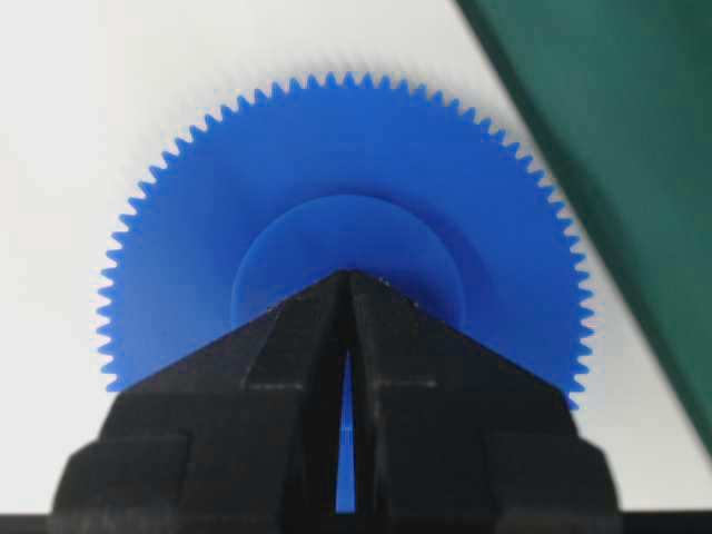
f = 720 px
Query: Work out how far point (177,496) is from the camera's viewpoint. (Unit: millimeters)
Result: ~64 millimeters.
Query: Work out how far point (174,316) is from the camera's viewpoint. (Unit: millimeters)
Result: ~172 millimeters.
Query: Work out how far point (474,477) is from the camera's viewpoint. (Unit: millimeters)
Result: ~68 millimeters.
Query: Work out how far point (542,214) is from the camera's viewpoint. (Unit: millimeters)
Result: ~172 millimeters.
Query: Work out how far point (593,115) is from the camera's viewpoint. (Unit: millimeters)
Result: ~200 millimeters.
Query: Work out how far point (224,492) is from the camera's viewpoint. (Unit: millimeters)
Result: ~65 millimeters.
